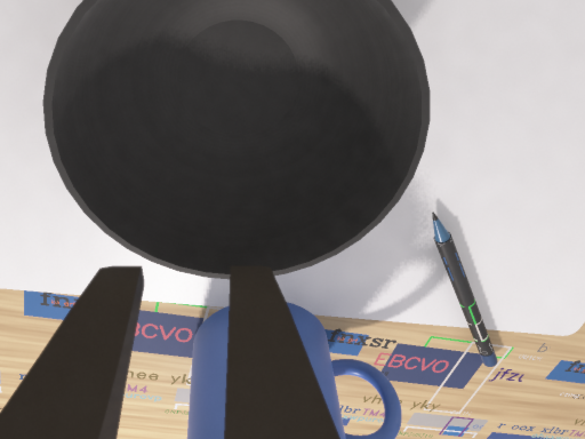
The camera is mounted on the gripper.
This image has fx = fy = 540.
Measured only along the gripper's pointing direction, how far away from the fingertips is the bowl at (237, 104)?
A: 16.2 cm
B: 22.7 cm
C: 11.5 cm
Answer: A: 16.2 cm
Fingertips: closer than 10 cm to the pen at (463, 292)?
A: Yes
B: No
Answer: B: No
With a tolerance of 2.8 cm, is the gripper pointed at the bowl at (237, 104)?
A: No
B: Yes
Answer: A: No
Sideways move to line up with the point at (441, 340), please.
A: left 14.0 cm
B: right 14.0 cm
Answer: B: right 14.0 cm
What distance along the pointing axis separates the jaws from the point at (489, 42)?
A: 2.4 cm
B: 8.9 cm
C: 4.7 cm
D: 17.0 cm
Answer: D: 17.0 cm
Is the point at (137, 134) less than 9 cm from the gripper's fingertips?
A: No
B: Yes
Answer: A: No
